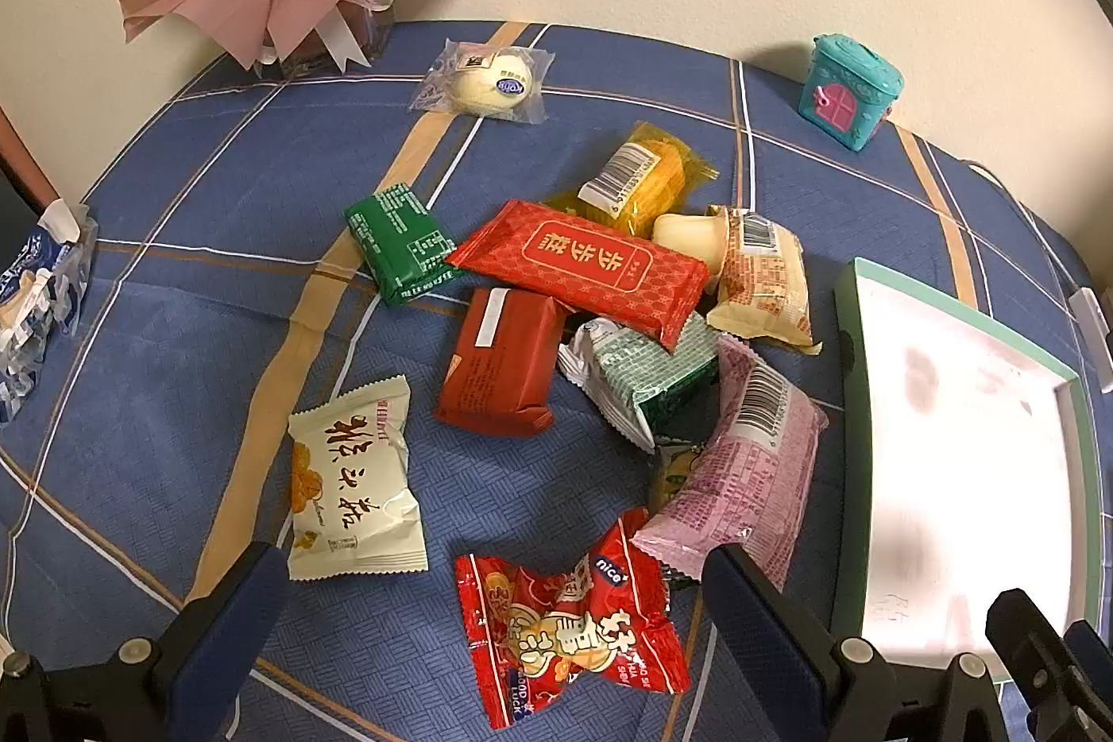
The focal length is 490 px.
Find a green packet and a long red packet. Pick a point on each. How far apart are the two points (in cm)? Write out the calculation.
Green packet: at (400, 241), depth ≈ 24.8 cm
Long red packet: at (582, 268), depth ≈ 22.3 cm
Offset across the image ≈ 9.5 cm
Depth offset = 24.8 − 22.3 = 2.5 cm
Total distance = √(offset across the image² + depth offset²) = √(9.5² + 2.5²) = 9.8 cm
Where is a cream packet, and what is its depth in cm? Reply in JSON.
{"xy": [354, 490], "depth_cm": 20.4}
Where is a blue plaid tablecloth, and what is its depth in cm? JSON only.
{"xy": [176, 353], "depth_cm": 26.3}
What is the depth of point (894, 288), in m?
0.221
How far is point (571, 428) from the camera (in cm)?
22.6
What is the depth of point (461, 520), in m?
0.212
